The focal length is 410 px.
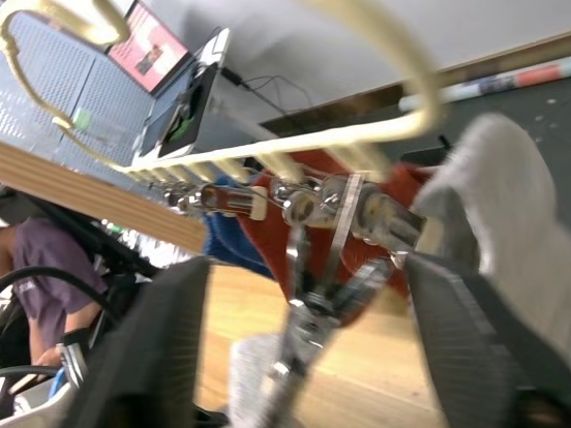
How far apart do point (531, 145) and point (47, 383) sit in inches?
11.54

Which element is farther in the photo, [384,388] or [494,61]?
[494,61]

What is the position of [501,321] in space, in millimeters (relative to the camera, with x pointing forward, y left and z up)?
(69, -37, -18)

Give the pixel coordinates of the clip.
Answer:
(295, 262)

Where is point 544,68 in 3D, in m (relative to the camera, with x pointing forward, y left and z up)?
(1.069, -0.672, 0.377)

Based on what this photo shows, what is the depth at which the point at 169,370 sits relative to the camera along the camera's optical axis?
64mm

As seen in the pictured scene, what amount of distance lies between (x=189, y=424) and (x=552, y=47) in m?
1.264

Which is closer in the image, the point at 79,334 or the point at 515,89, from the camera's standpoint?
the point at 79,334

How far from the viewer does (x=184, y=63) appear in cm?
128.3

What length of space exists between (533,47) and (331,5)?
45.57 inches

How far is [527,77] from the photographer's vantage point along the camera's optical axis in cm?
110.3

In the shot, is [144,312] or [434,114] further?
[434,114]

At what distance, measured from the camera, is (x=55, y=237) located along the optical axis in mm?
1135

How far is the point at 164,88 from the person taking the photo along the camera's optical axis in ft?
4.624

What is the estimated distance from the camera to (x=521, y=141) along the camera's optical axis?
166 millimetres

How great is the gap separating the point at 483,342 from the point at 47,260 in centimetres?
123.9

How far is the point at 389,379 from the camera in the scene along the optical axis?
39.0 cm

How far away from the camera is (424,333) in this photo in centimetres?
8.7
